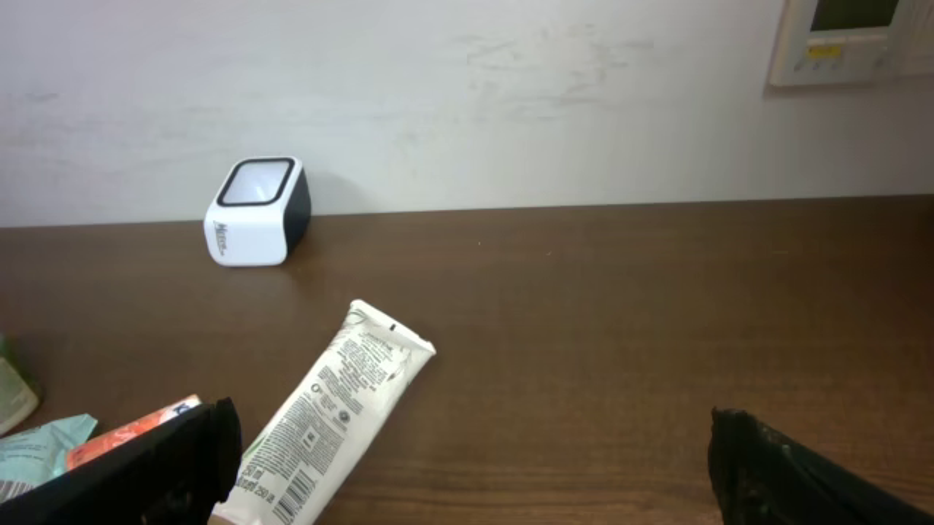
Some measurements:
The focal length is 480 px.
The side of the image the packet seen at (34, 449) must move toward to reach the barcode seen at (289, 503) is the right.
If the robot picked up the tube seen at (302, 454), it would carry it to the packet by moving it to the left in the frame.
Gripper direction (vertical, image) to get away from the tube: up.
